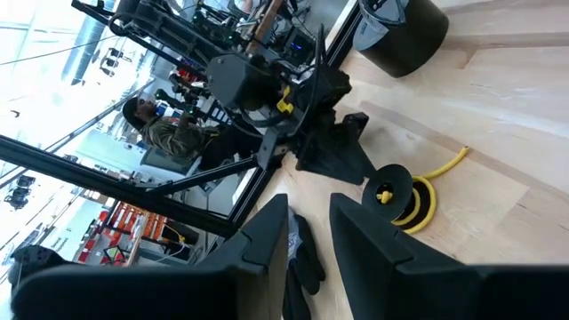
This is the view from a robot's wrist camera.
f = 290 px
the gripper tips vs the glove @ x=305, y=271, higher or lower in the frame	higher
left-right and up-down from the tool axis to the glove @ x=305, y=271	right by 1.7 centimetres, then down by 20.7 centimetres
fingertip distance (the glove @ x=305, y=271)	28.5 centimetres
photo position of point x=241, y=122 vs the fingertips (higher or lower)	higher
